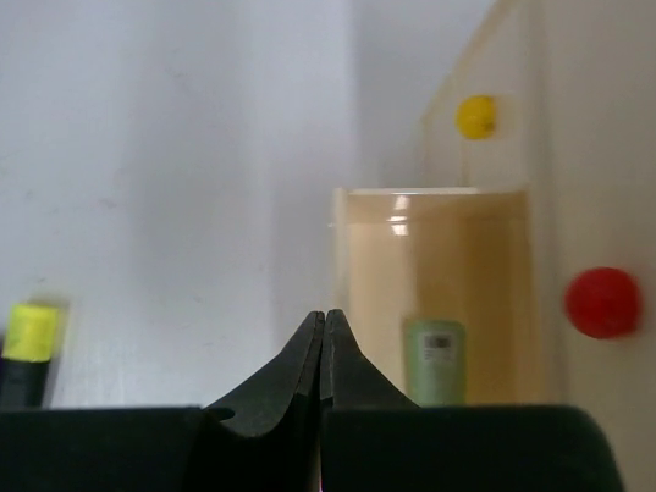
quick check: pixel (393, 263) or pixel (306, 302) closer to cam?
pixel (393, 263)

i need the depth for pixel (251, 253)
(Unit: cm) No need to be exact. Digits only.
32

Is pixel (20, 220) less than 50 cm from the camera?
yes

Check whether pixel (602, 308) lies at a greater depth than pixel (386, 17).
no

